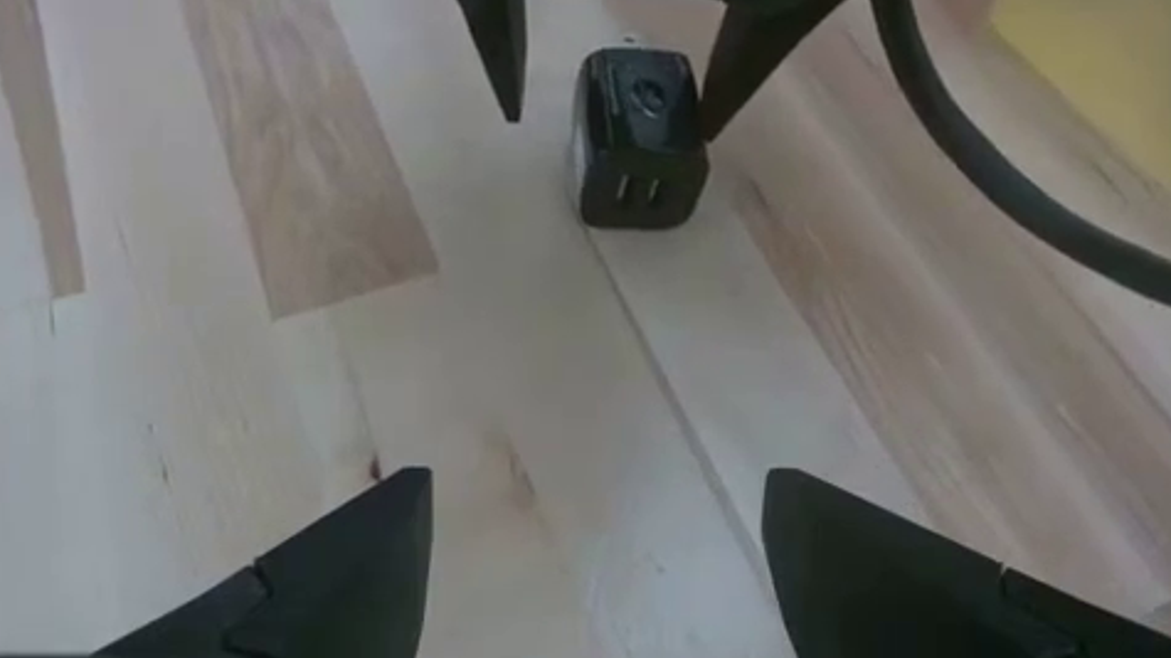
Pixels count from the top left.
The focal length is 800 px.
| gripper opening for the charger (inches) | 1.2 |
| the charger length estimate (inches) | 1.9 |
